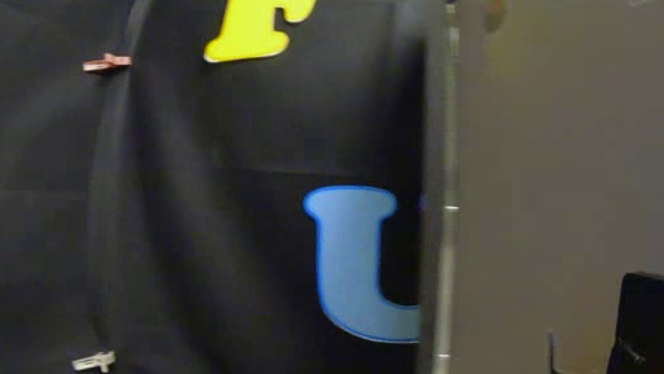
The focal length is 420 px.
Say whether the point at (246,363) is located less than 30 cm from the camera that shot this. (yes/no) No.
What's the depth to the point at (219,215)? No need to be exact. Approx. 79 cm.
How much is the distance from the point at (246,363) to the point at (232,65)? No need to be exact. Approx. 69 cm.
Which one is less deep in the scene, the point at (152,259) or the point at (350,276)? The point at (350,276).
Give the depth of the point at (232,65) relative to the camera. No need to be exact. Approx. 82 cm.
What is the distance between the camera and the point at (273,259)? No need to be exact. Approx. 75 cm.
